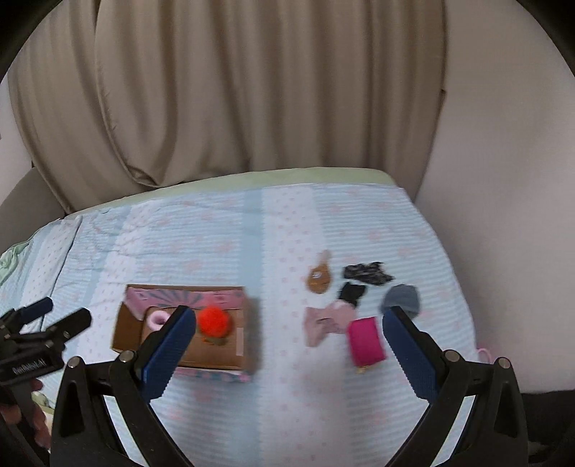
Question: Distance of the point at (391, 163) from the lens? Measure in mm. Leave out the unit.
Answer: 849

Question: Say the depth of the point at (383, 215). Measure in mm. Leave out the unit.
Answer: 667

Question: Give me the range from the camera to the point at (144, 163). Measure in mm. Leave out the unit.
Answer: 745

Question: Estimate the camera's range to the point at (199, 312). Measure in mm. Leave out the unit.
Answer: 487

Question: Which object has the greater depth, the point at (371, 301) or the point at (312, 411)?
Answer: point at (371, 301)

